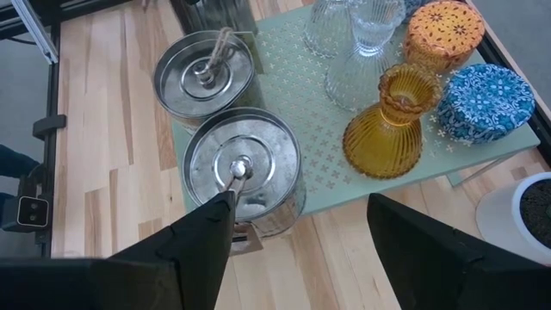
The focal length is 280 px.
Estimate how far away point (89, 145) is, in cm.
47.3
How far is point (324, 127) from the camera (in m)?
0.268
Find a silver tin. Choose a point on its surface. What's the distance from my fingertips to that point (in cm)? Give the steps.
Where the fingertips would meet: at (302, 203), depth ≈ 10.9 cm
Silver tin: at (194, 99), depth ≈ 19.9 cm
Forward = object depth - fingertip depth = 19.9 - 10.9 = 9.0 cm
Right of the fingertips ≈ -6.8 cm
Down from the fingertips ≈ -5.8 cm
Total distance = √(forward² + right² + down²) = √(9.0² + (-6.8)² + (-5.8)²) = 12.7 cm
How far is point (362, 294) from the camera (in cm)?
34.5
